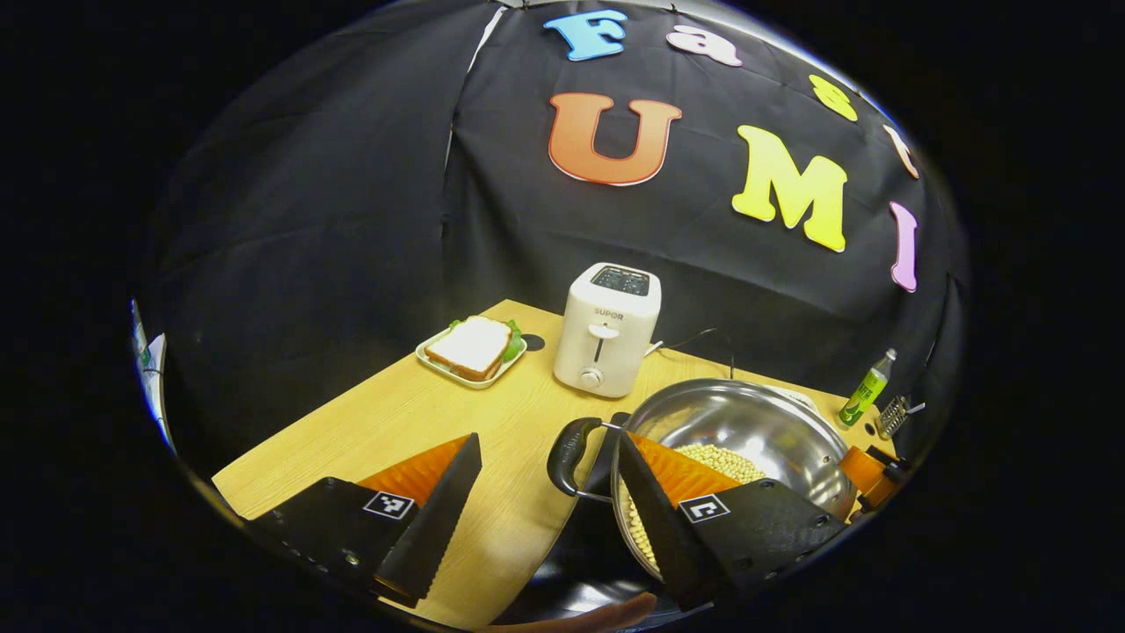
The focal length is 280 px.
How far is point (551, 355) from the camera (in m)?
0.452
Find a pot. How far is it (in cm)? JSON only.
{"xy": [732, 414], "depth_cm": 26.3}
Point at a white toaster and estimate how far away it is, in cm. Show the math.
Location: (615, 291)
Edges: (564, 318), (649, 340)
Size in the image = √((649 − 564)² + (340 − 318)²) = 88 px
Actual size ≈ 11.0 cm
Distance from the camera = focal length × actual size ÷ size in the image = 280 × 11.0 ÷ 88 = 35.0 cm
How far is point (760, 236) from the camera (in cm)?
46.2
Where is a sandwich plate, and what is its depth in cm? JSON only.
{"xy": [439, 367], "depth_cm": 35.9}
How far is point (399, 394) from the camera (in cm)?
30.5
